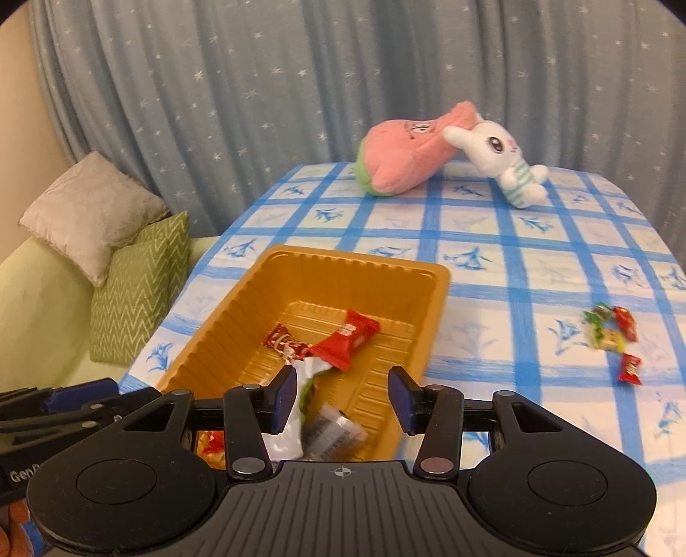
the spot at column 154, row 234 camera range (millimeters) = 872
Euclidean the spot at column 486, row 100–the spot at column 124, row 388 (millimeters) = 847
the spot at column 569, row 456 compared to the spot at column 124, row 388, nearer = spot at column 569, row 456
sensor-to-spot at column 263, row 368 distance (millimeters) = 330
the spot at column 353, row 71 depth from viewpoint (millimeters) = 612
